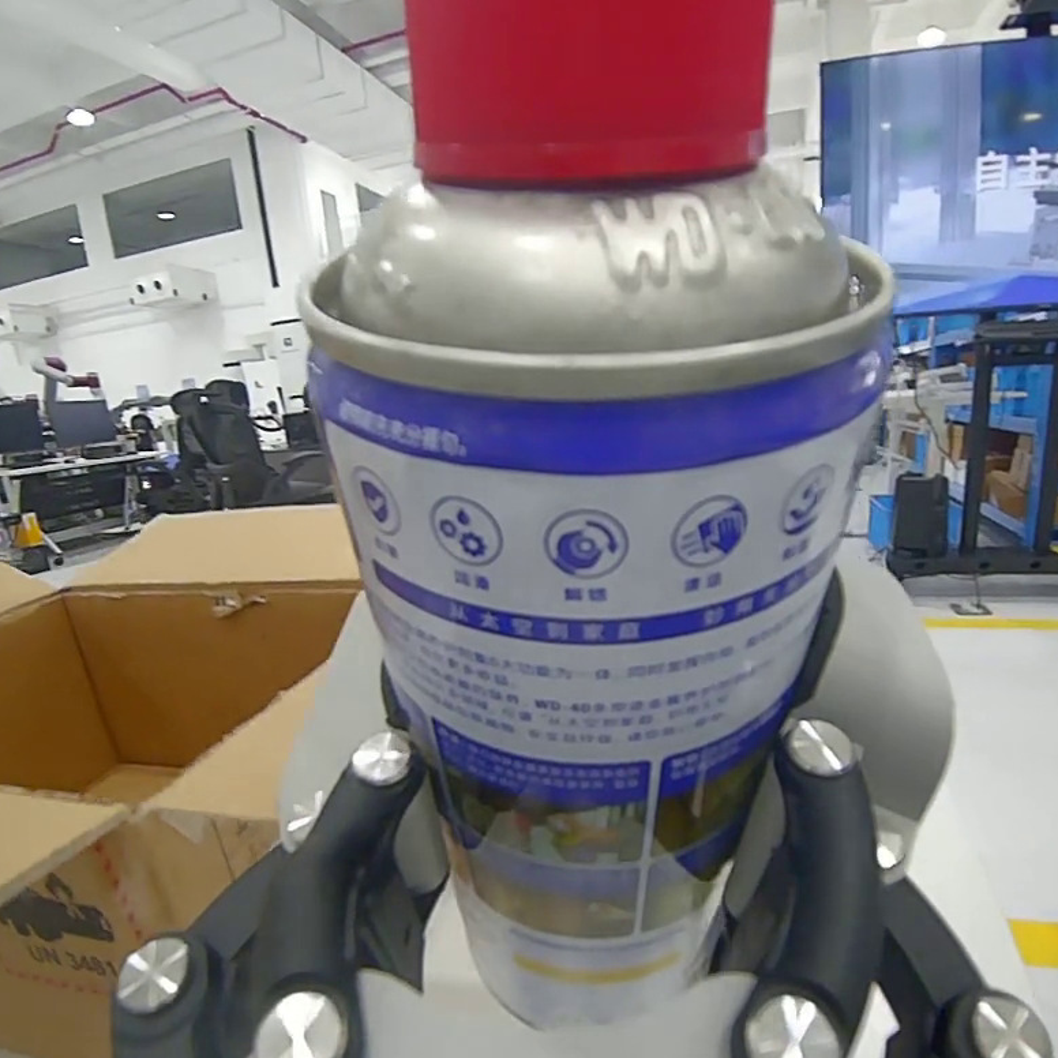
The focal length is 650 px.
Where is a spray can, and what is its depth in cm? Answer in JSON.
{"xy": [595, 394], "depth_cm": 5.2}
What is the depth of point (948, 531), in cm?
244.7
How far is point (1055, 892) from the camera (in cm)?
112.2
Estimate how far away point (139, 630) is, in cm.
48.2
